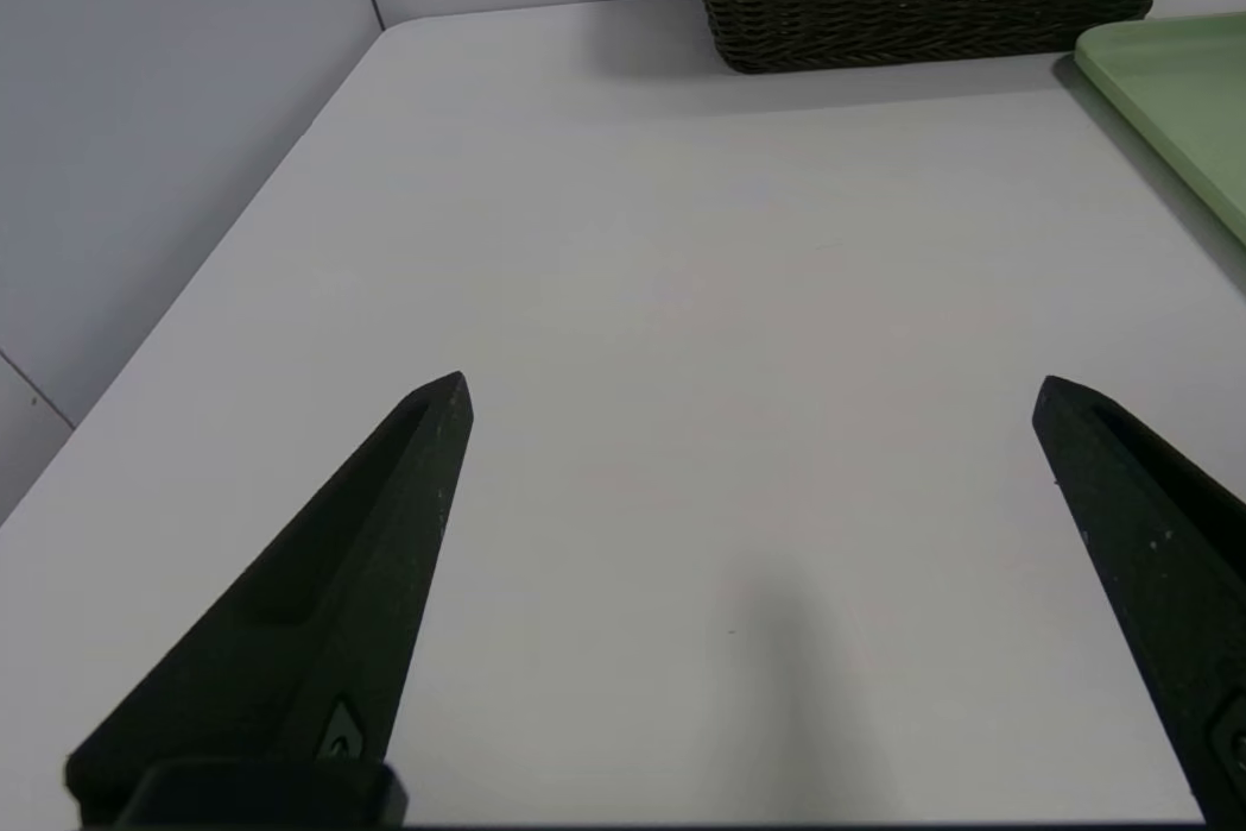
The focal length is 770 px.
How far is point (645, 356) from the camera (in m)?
0.28
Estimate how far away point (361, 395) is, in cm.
27.6
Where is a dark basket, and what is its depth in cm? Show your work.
Location: (931, 25)
Edges: (710, 29), (1087, 29)
Span in pixels = 1087 - 710 = 377 px
Physical span ≈ 20.9 cm
Distance = focal length × physical span / span in pixels = 770 × 20.9 / 377 = 42.7 cm
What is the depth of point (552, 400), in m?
0.26
